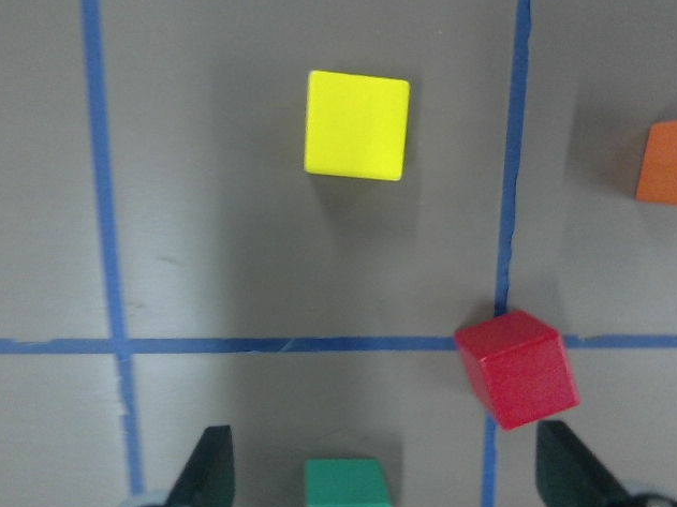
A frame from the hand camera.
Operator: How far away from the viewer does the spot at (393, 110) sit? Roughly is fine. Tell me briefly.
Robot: The camera is separated from the spot at (393, 110) by 25 centimetres.
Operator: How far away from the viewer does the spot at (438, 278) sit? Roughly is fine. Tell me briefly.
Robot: The camera is separated from the spot at (438, 278) by 32 centimetres.
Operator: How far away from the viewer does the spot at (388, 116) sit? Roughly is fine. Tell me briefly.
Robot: The camera is separated from the spot at (388, 116) by 25 centimetres.
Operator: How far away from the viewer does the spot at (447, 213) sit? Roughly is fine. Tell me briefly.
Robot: The camera is separated from the spot at (447, 213) by 31 centimetres.
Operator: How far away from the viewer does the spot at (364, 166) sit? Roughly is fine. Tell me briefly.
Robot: The camera is separated from the spot at (364, 166) by 25 centimetres.
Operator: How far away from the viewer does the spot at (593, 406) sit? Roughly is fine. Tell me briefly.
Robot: The camera is separated from the spot at (593, 406) by 34 centimetres.
